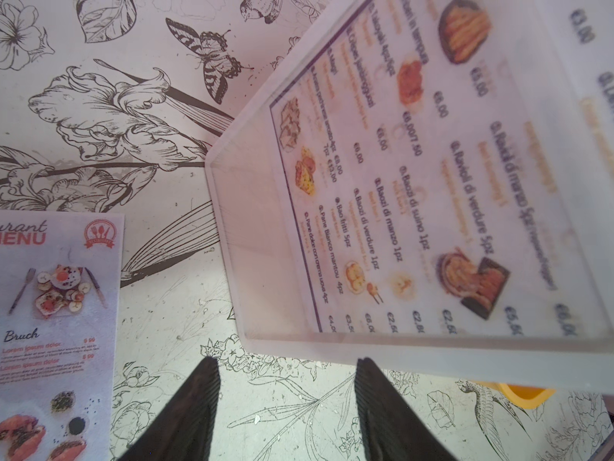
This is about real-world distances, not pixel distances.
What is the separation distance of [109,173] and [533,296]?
0.267 meters

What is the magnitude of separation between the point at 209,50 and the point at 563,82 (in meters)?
0.297

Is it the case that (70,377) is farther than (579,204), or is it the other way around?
(70,377)

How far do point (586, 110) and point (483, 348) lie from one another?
0.075 m

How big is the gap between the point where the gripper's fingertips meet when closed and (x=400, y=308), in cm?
5.5

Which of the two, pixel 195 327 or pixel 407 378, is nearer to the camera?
pixel 195 327

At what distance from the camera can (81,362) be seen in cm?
16.9

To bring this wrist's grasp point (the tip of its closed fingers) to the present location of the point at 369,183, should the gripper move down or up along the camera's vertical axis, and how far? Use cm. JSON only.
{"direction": "up", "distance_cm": 7.0}

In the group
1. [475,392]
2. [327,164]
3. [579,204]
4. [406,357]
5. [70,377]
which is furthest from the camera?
[475,392]

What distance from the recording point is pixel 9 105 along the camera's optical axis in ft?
0.583

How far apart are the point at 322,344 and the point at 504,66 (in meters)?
0.141

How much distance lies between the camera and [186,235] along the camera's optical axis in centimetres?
21.8

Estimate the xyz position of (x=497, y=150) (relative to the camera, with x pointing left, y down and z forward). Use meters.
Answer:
(-0.063, -0.025, 0.090)

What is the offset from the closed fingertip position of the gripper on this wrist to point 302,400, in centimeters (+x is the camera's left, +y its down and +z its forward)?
(-0.1, 9.5, 14.1)

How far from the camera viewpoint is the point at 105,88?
212mm

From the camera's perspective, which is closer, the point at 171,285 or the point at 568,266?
the point at 568,266

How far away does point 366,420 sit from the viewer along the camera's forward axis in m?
0.088

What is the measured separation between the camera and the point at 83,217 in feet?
0.608

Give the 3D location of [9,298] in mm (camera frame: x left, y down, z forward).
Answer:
(197, 42, 157)

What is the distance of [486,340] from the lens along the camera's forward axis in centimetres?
9.7

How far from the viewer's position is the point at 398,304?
0.119m

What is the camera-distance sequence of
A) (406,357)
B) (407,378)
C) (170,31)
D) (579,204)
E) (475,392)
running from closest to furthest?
(579,204) → (406,357) → (170,31) → (407,378) → (475,392)

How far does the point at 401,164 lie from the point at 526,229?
4.7 centimetres

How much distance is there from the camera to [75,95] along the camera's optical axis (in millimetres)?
200

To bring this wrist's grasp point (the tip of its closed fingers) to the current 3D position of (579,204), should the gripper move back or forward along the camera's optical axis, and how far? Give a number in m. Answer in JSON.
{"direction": "back", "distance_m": 0.017}

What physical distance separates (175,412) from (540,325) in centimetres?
11.1

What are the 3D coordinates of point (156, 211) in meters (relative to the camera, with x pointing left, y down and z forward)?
(0.128, -0.016, 0.211)
